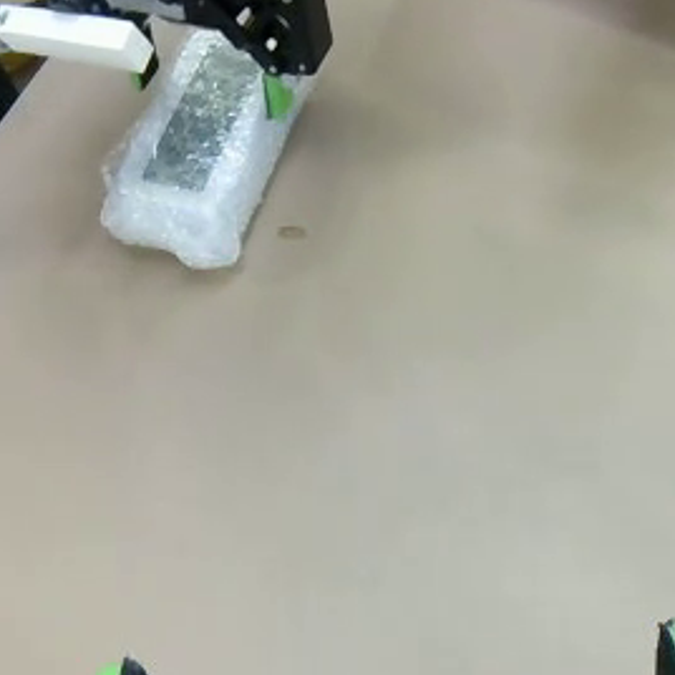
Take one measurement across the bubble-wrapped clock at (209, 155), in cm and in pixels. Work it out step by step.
Actual size ≈ 9.0 cm
Opposite edges: (134, 123), (268, 181)
Size in pixels = √((268 − 134)² + (181 − 123)²) = 146 px
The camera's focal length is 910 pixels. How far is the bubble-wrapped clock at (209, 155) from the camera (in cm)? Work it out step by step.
Distance from the camera = focal length × actual size / size in pixels = 910 × 9.0 / 146 = 56.1 cm
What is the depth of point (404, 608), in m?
0.47
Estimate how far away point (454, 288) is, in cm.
52.7
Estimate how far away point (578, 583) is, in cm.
46.4
